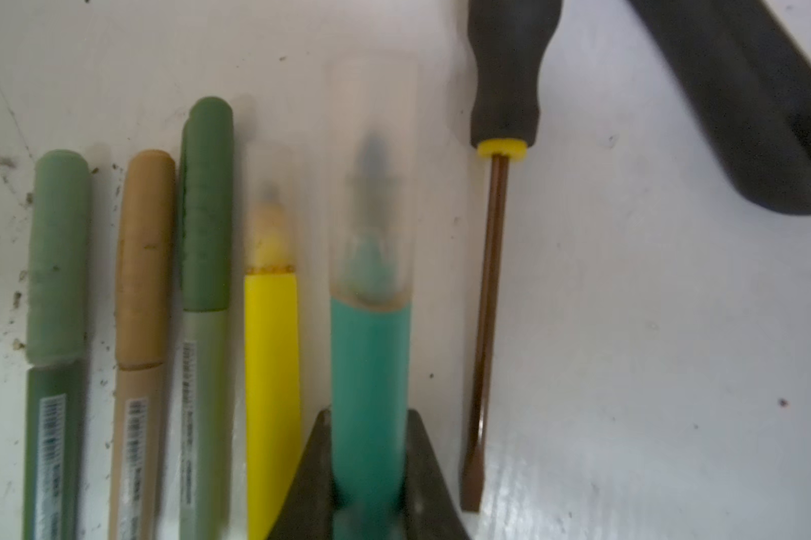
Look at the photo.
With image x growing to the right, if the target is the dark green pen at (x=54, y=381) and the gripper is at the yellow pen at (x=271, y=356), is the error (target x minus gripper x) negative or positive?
negative
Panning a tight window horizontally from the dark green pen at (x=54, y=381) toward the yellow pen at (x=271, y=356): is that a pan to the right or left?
right
